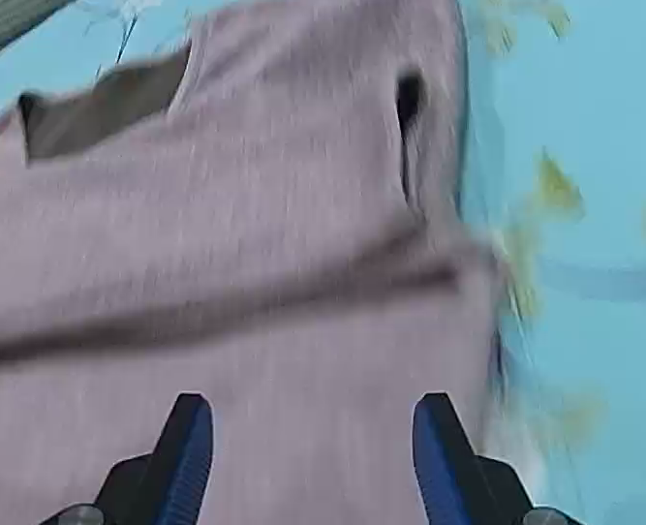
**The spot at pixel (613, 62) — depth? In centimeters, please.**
23 centimeters

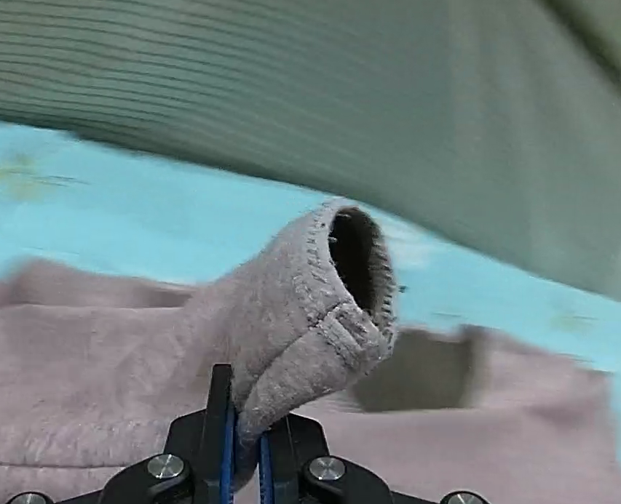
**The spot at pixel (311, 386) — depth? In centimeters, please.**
10 centimeters

